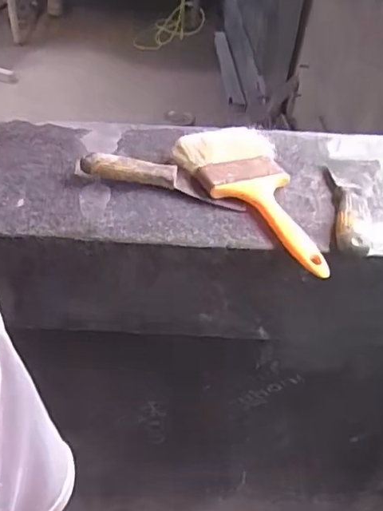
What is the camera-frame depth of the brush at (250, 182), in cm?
53.9
